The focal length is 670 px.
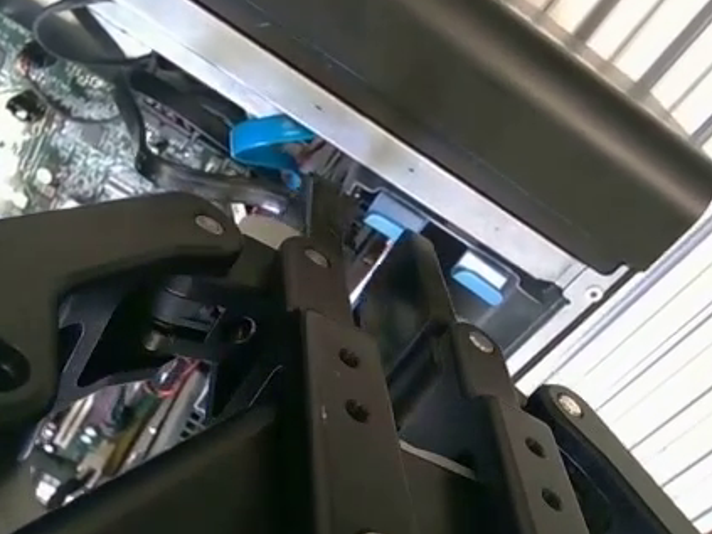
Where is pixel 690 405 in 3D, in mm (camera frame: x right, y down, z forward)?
(200, 83, 403)

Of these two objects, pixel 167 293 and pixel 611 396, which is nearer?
pixel 167 293

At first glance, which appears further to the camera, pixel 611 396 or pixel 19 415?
pixel 611 396

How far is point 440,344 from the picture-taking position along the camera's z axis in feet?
0.411

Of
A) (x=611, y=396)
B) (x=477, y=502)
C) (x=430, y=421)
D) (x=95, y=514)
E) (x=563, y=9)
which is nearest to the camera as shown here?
(x=95, y=514)

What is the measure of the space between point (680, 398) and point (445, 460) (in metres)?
0.358

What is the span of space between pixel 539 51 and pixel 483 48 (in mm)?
14

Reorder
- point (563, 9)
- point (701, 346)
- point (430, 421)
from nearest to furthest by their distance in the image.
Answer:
point (430, 421)
point (563, 9)
point (701, 346)

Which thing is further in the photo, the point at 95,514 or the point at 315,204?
the point at 315,204

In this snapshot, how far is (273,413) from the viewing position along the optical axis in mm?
88

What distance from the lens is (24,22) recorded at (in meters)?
0.325

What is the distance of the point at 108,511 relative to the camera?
0.065 metres

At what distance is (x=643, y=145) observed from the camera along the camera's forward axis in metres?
0.168

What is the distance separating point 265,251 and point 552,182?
8.1 cm

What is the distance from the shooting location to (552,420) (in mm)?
116

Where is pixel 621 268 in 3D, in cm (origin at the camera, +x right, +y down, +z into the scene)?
(7.1, 0.0, 17.9)

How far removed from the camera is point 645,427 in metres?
0.417

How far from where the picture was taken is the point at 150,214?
0.109 metres

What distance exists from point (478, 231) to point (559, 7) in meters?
0.170

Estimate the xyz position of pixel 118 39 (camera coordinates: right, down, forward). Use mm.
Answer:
(-116, -111, 321)

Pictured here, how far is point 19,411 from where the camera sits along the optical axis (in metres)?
0.067

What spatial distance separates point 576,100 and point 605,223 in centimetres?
3.3

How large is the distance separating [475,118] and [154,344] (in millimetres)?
94
